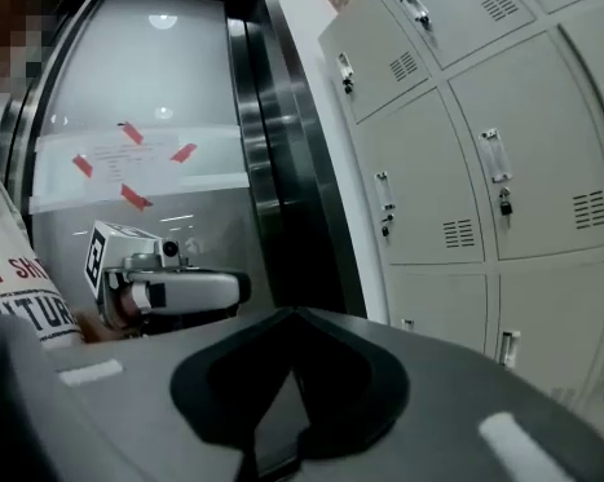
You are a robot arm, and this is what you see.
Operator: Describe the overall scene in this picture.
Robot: A tilted wide-angle view shows a bank of metal lockers on the right and a glass panel with a dark shiny frame on the left. A notice is taped to the glass, and a handheld device with a black-and-white marker is in front of it. Dark gripper parts fill the bottom of the view.
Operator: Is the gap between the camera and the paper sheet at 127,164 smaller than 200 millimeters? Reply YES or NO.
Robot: NO
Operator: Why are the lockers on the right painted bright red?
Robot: They aren't red; they're pale grey.
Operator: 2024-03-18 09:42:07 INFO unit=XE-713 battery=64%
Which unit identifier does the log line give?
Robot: The log line gives the unit as XE-713.
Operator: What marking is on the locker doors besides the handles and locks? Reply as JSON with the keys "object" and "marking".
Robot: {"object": "locker doors", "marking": "groups of short horizontal vent slots"}
